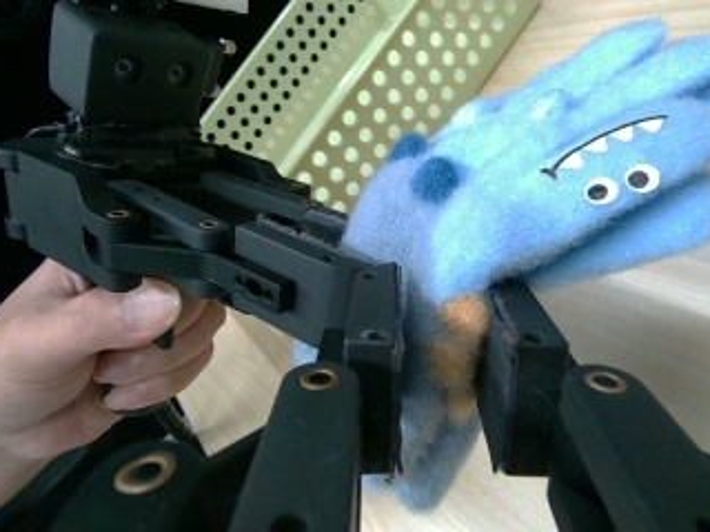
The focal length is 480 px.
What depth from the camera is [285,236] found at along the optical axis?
12.6 cm

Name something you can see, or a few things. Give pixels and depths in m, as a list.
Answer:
- glove (569, 176): 0.084 m
- basket (360, 76): 0.275 m

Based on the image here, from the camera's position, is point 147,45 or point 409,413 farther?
point 147,45

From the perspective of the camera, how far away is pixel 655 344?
7.01 inches

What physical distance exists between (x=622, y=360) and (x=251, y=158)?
16.8 centimetres

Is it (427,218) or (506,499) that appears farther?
(506,499)

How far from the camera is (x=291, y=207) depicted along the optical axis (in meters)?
0.166

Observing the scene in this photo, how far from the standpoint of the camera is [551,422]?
70 millimetres

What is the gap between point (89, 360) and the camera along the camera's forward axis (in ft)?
0.565

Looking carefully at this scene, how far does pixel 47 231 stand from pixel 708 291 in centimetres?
22.7

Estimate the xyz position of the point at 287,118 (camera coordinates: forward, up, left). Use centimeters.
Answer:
(46.7, 14.2, 6.4)

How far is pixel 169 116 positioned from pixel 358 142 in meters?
0.128

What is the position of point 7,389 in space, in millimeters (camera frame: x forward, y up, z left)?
(165, -40, 113)

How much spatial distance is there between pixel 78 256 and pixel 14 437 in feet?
0.309

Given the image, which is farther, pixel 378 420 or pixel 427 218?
pixel 427 218

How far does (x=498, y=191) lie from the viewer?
0.092 m

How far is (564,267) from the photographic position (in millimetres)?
89

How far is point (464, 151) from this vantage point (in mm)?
105
